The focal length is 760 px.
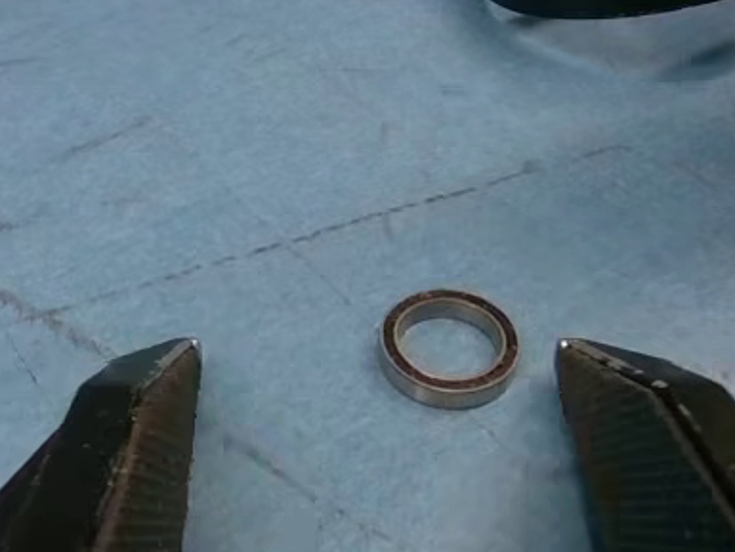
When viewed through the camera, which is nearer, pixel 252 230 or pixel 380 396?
pixel 380 396

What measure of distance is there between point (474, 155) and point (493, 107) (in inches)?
0.72

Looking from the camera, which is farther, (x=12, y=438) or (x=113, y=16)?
(x=113, y=16)

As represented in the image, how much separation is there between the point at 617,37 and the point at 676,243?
0.244ft

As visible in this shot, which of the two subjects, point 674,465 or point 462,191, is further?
point 462,191

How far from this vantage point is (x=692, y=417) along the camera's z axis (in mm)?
79

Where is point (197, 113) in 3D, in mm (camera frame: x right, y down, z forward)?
(-36, -34, 157)

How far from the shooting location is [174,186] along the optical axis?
140mm

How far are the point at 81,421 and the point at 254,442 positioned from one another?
2.6 cm

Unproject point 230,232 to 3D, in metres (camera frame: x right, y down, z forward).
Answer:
(-0.025, -0.008, 0.131)

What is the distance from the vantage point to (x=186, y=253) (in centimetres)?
12.7

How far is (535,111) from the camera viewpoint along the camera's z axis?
0.531 ft

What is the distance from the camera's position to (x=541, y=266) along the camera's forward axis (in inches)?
5.05

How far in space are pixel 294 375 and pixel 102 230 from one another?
48mm

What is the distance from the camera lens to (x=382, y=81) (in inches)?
6.62

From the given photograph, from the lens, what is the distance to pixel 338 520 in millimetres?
93

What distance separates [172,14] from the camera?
18.9cm
